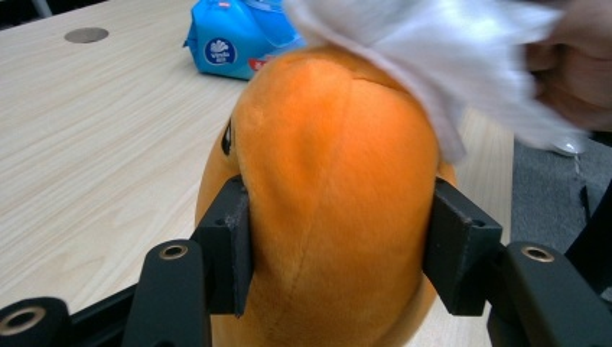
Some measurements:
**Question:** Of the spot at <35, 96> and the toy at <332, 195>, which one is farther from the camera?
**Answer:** spot at <35, 96>

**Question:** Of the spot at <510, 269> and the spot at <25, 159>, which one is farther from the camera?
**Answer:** spot at <25, 159>

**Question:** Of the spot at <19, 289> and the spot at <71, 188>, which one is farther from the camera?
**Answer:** spot at <71, 188>

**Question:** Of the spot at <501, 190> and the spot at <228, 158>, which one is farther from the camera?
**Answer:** spot at <501, 190>

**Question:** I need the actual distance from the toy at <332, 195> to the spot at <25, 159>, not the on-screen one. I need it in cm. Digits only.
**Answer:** 28.4

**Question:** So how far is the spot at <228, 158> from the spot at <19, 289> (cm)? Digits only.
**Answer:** 17.5

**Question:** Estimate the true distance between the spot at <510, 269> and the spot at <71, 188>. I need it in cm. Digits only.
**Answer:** 27.1

